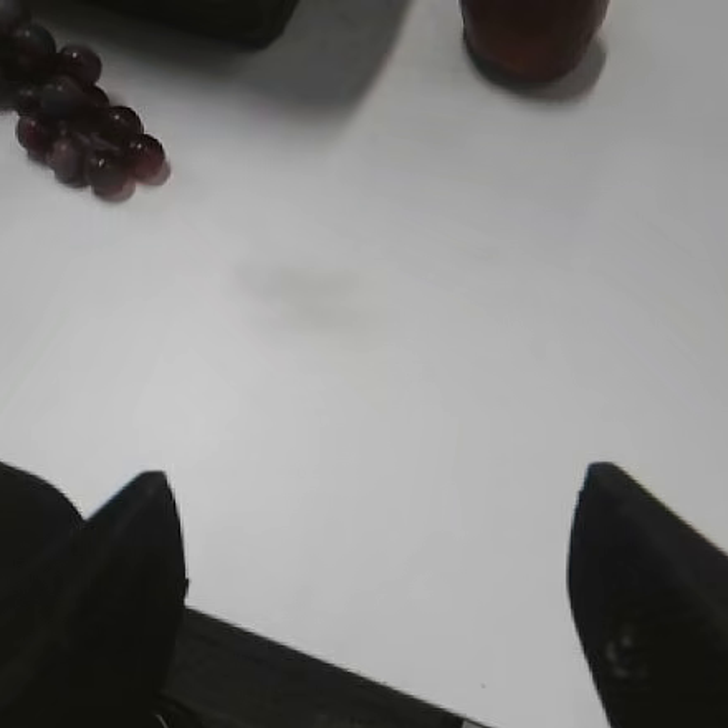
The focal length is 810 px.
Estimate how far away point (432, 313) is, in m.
0.314
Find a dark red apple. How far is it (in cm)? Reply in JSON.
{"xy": [528, 37], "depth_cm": 33.5}
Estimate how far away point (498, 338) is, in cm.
31.0
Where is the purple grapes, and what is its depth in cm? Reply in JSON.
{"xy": [73, 124], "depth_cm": 32.9}
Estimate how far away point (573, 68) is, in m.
0.358
